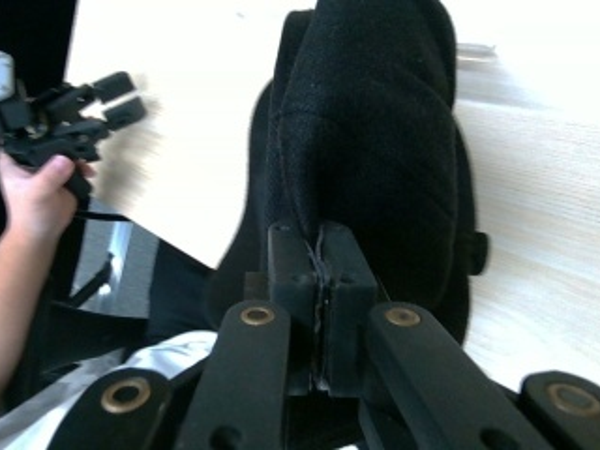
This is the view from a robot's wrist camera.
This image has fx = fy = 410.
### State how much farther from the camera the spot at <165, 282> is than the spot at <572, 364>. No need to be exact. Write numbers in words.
two hundred ninety-one millimetres

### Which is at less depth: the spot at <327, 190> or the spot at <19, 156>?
the spot at <327, 190>

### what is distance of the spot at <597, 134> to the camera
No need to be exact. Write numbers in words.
two hundred thirty-five millimetres

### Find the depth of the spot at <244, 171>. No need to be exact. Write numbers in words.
three hundred eighty-two millimetres

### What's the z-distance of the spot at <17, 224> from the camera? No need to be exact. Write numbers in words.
four hundred seven millimetres

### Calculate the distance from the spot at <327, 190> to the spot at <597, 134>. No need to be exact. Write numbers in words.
one hundred ninety millimetres

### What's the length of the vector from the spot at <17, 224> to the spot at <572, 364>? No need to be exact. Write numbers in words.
four hundred eighty-nine millimetres

